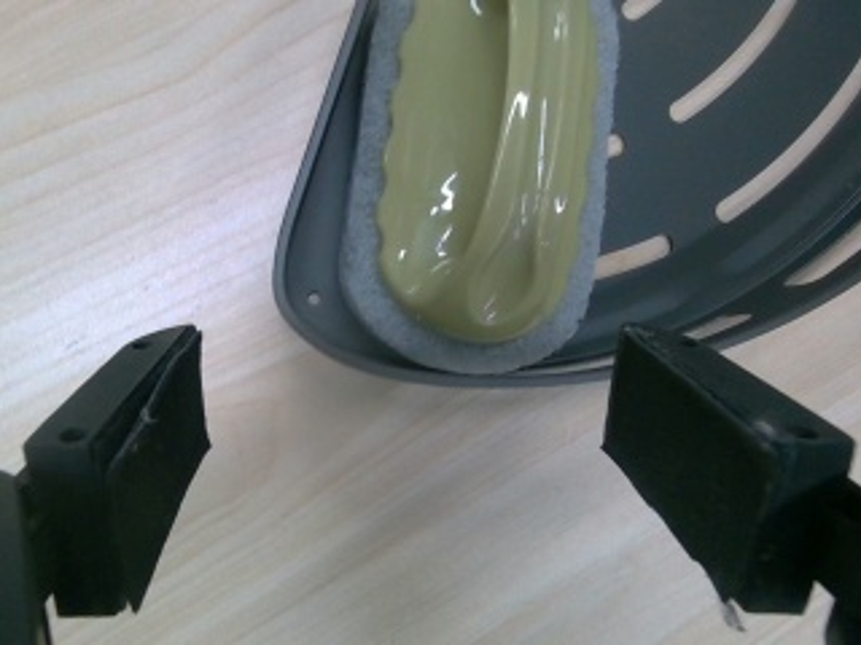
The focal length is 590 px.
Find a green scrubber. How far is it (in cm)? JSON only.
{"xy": [485, 162], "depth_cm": 15.7}
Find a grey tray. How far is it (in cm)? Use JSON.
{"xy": [321, 256], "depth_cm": 18.1}
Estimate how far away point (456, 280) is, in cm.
16.0
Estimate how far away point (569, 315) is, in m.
0.178
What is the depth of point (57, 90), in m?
0.184
